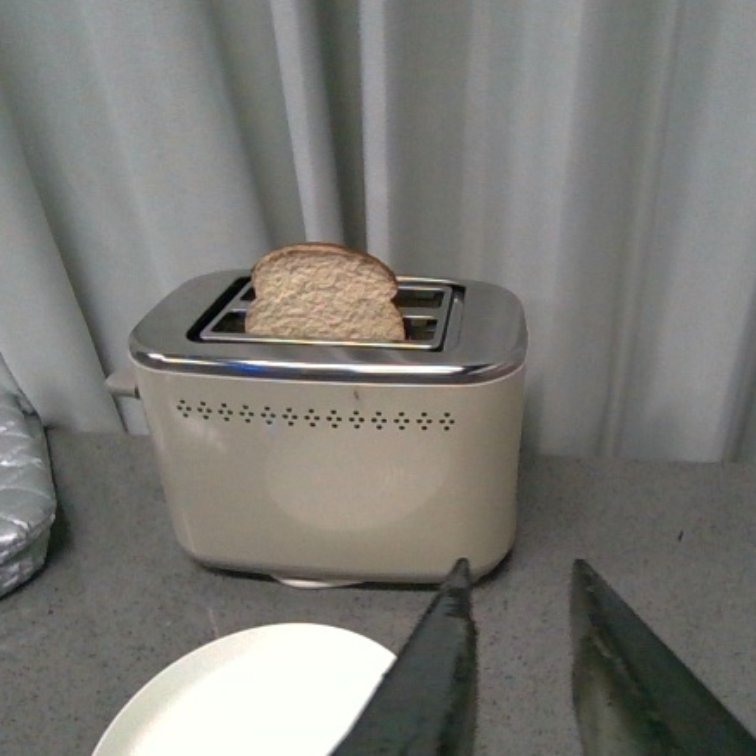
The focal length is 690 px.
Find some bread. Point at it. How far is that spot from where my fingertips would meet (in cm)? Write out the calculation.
Where the fingertips would meet: at (501, 577), depth: about 10.0 cm
Bread: at (325, 292), depth: about 43.3 cm
Ahead = object depth - fingertip depth = 43.3 - 10.0 = 33.3 cm
Right of the fingertips: about -8.5 cm
Down from the fingertips: about -10.4 cm
Total distance = sqrt(ahead^2 + right^2 + down^2) = sqrt(33.3^2 + (-8.5)^2 + (-10.4)^2) = 35.9 cm
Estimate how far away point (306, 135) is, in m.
0.524
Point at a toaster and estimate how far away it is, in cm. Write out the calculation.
Location: (328, 439)
Edges: (147, 421), (519, 438)
Size in pixels = sqrt((519 - 147)^2 + (438 - 421)^2) = 372 px
Physical size: about 23.6 cm
Depth = focal length * physical size / size in pixels = 690 * 23.6 / 372 = 43.8 cm
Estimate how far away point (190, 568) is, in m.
0.511
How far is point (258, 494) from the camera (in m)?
0.448
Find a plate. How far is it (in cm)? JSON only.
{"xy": [221, 727], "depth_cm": 39.4}
